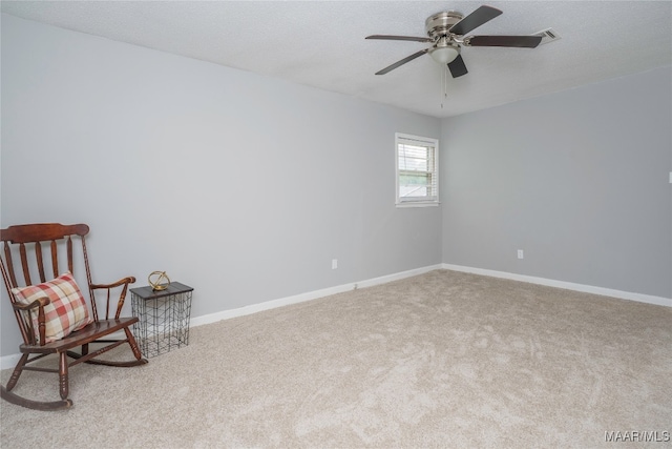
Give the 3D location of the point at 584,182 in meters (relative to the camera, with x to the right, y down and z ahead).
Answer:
(2.89, -0.49, 3.95)

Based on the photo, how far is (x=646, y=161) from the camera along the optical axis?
3508mm

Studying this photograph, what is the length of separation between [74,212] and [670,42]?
16.0 feet

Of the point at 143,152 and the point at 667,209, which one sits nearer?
the point at 143,152

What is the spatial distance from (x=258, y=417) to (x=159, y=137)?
7.54 feet

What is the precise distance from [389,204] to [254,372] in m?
3.00

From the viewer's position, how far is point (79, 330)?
2062mm

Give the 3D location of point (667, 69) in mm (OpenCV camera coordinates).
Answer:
(3250, -1514, 3326)

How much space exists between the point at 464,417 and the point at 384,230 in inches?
118

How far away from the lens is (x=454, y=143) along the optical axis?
523cm

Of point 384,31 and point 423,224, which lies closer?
point 384,31

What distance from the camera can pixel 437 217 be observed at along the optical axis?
5352 millimetres

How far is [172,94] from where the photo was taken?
2.87m

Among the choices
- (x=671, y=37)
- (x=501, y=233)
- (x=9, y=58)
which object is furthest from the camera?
(x=501, y=233)

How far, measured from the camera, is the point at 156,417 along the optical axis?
1.72 m

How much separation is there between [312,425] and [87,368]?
64.0 inches

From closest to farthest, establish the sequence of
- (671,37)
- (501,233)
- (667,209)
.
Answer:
1. (671,37)
2. (667,209)
3. (501,233)

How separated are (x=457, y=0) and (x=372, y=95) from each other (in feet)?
6.55

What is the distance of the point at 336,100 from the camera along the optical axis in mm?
3982

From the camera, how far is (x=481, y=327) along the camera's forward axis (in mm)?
2889

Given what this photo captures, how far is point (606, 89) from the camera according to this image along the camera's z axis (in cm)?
370

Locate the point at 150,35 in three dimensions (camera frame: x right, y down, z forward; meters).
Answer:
(-1.39, -1.42, 2.54)

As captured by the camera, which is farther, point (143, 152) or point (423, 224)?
point (423, 224)
